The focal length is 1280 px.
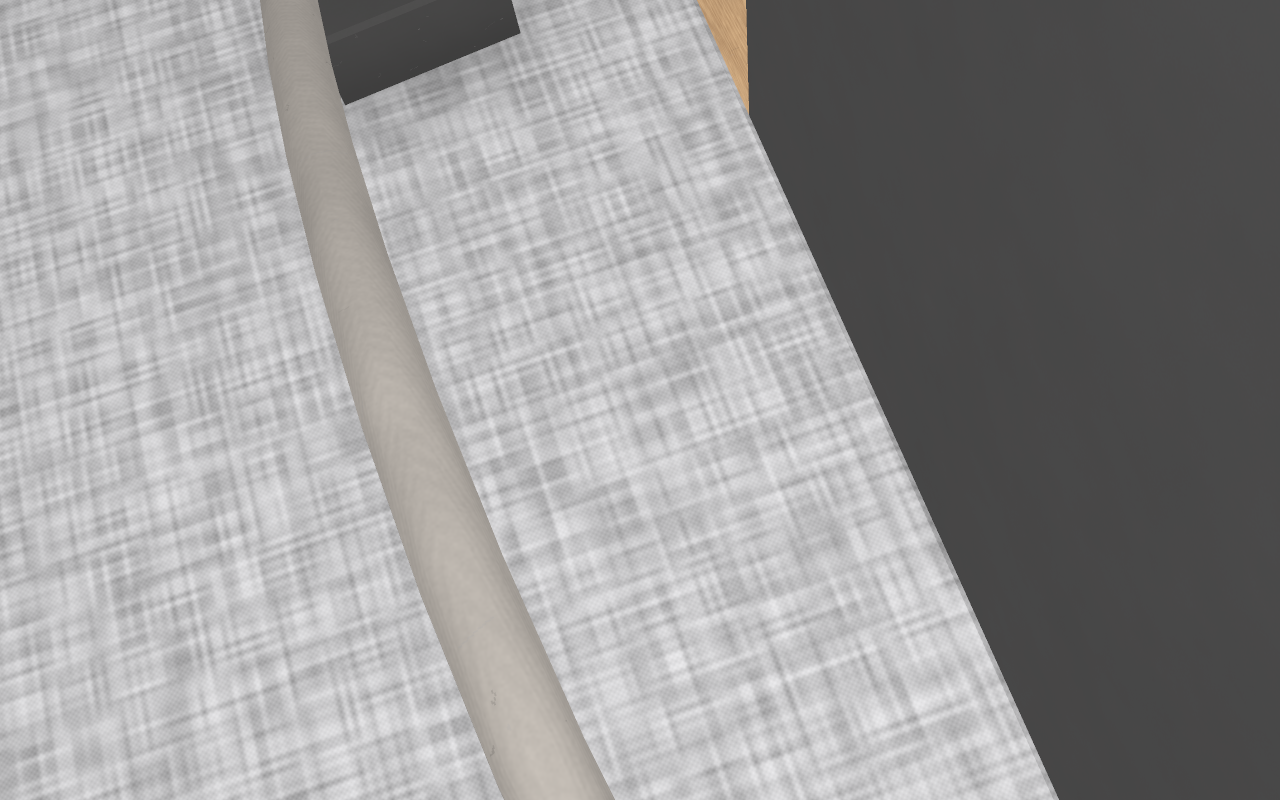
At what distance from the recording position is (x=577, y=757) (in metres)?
0.155

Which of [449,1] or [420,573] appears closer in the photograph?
[420,573]

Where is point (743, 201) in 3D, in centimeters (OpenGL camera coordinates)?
(3.9, 7.4, -47.7)

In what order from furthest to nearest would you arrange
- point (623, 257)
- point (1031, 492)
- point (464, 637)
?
point (1031, 492) → point (623, 257) → point (464, 637)

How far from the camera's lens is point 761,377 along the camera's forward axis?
44.8 centimetres

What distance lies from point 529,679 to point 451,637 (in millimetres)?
12

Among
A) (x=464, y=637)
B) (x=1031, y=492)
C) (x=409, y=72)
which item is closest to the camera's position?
(x=464, y=637)

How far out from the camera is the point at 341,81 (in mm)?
498

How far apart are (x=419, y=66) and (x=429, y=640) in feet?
0.752

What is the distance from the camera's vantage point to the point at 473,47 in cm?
51.2

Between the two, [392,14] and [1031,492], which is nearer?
[392,14]

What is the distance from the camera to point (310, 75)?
0.238m

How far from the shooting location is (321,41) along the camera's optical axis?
0.253m

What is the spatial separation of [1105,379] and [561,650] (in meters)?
0.214

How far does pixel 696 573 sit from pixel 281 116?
23.3 cm

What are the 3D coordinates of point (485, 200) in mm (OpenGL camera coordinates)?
(-59, 76, -488)

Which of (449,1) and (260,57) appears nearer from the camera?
(449,1)

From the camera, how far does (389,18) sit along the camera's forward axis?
48.0cm

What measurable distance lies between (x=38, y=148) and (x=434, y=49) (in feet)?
0.549

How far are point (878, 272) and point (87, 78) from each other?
1.335 feet

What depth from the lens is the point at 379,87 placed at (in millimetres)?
509

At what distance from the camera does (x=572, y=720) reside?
0.159 metres

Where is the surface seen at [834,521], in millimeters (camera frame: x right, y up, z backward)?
(65, -40, -425)
